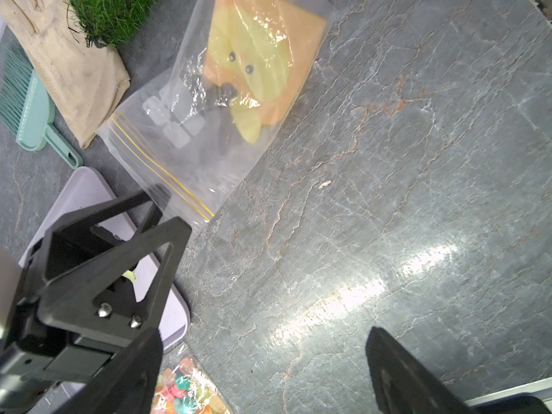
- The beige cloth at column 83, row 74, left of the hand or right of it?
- Left
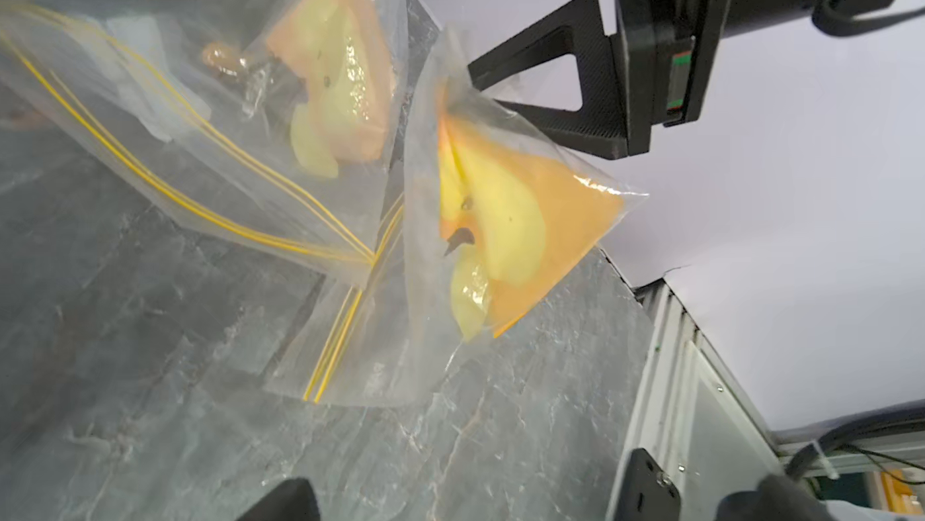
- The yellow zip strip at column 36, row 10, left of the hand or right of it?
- Left
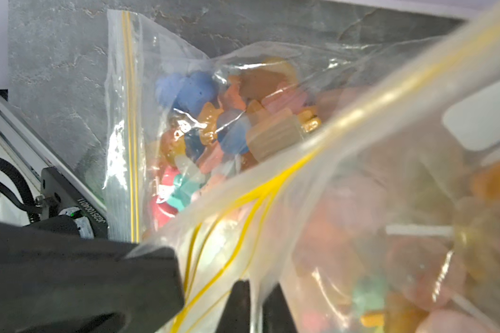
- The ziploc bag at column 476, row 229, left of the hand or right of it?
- Right
